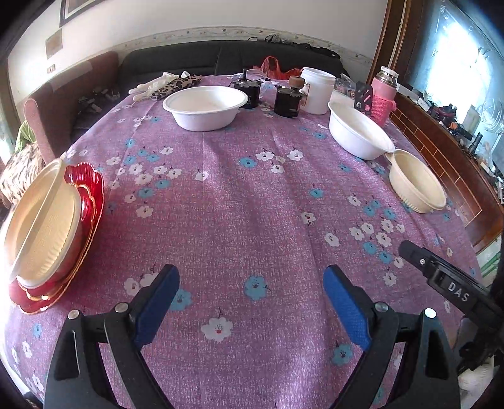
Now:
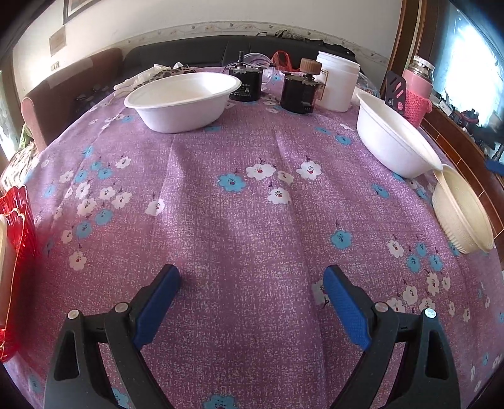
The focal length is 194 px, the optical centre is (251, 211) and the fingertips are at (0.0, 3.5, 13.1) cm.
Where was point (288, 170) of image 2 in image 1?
[281, 155]
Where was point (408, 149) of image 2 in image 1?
[363, 140]
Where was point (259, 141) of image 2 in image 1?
[262, 137]
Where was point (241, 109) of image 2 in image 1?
[245, 114]
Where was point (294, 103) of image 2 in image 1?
[284, 109]
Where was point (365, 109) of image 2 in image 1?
[333, 114]
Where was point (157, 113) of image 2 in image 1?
[194, 118]
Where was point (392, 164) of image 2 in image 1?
[353, 151]
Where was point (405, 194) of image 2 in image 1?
[363, 170]
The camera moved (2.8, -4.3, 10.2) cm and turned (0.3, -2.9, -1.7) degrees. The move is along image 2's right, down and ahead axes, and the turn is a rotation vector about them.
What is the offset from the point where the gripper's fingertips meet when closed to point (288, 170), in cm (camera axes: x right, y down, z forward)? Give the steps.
In image 1: (281, 155)
Lens distortion: too large to triangulate
Depth by eye: about 18.1 cm
Right of the camera: about 3.5 cm
Down from the camera: about -4.0 cm
Offset = (right, down, depth) - fingertips = (3.5, -4.0, 18.1) - (0.0, 3.5, 13.1) = (3.5, -7.5, 5.0) cm
Between the fingers? no
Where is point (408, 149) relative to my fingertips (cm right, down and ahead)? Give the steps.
In image 1: (363, 140)
Lens distortion: too large to triangulate
Depth by eye: about 14.2 cm
Right of the camera: about 16.0 cm
Down from the camera: about -6.3 cm
Offset = (right, down, depth) - fingertips = (16.0, -6.3, 14.2) - (0.0, 3.5, 13.1) = (16.0, -9.8, 1.1) cm
Between the fingers? no
